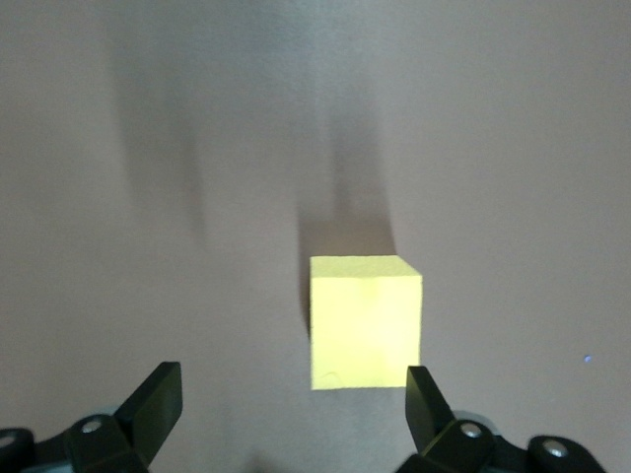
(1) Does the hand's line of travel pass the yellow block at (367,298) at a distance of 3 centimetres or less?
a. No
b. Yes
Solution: a. No
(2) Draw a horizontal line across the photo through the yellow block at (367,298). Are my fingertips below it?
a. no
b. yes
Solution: b. yes
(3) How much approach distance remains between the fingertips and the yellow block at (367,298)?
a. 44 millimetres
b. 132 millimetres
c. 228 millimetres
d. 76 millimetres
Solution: a. 44 millimetres
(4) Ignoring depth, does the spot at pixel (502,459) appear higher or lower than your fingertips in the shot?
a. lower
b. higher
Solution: a. lower
